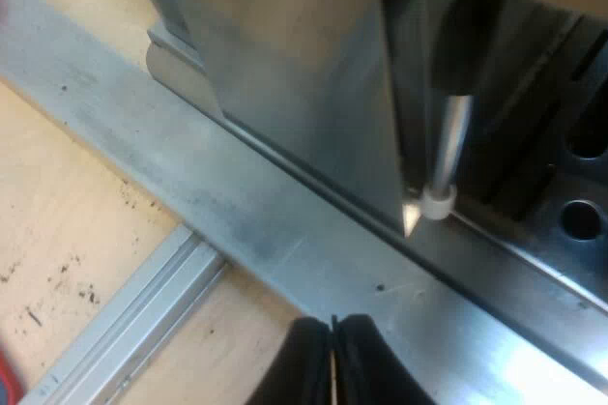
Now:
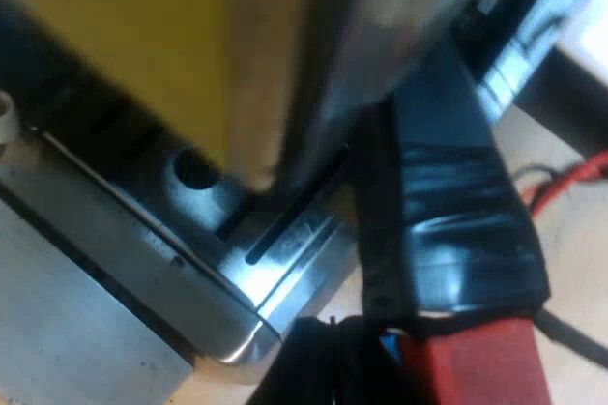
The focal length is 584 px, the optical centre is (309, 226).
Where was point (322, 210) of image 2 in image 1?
out of view
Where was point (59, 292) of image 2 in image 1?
[478, 338]
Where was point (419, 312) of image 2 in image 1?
out of view
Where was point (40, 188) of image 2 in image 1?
[446, 251]
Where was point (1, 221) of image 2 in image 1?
[420, 281]
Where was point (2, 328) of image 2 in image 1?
[439, 370]
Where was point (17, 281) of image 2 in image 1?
[443, 330]
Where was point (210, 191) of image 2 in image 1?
[595, 240]
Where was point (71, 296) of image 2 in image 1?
[489, 341]
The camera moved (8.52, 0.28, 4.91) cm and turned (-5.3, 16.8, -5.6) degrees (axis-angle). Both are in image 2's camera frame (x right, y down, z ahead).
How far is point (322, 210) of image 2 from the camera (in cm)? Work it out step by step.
In image 1: out of view, so can't triangulate
Depth ≈ 24.2 cm
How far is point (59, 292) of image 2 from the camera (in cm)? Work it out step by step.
In image 1: (478, 338)
Lens distortion: small
Corrected for the turn = (478, 338) rotated by (5.3, -16.8, 5.6) degrees = (293, 286)
Parallax in x = 293 - 59 = 234 px
Pixels from centre = 293 - 309 = -16 px
Depth = (focal length · move right - pixels from centre · move ahead) / parallax = (584 · 8.52 - (-16) · 4.91) / 234 = (4975.68 - (-78.56)) / 234 = 5054.24 / 234 = 21.6 cm
